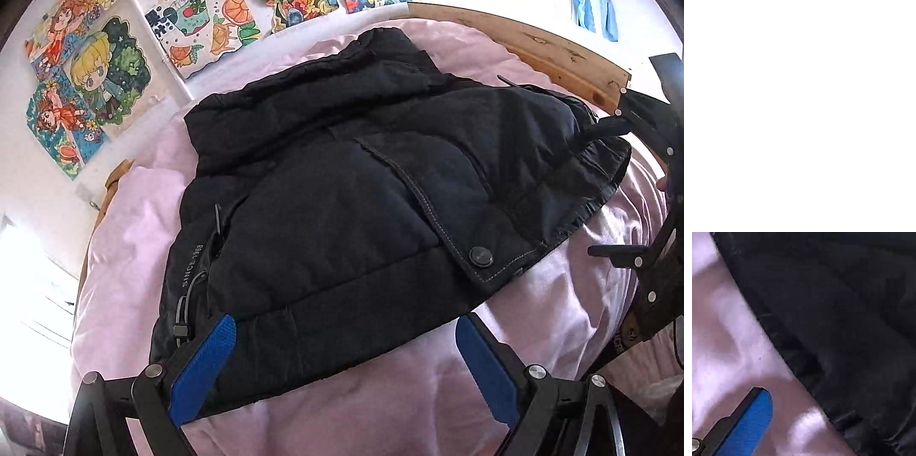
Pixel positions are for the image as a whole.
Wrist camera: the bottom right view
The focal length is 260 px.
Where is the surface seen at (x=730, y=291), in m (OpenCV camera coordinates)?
(-0.045, -0.030, 0.149)

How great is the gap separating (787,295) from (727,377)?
5.3 cm

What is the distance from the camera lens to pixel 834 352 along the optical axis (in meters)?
0.112

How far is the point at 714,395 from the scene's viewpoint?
0.435ft

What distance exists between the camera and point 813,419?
0.404ft

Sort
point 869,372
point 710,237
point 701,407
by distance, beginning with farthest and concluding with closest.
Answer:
1. point 710,237
2. point 701,407
3. point 869,372

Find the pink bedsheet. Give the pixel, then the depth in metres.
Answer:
(810, 443), 0.118 metres

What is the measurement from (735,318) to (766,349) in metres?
0.026

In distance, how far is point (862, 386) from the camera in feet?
0.345

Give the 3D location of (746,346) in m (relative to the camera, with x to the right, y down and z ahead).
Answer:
(-0.031, 0.002, 0.137)

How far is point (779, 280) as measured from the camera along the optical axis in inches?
4.94

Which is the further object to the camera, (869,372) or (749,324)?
(749,324)

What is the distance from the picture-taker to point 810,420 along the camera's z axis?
12.3 cm

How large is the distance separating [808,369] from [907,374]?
45 mm

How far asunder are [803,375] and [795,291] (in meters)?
0.040

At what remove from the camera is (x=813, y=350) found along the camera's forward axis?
0.116 m

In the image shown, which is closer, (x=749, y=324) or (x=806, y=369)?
(x=806, y=369)

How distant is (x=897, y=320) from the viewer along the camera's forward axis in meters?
0.110
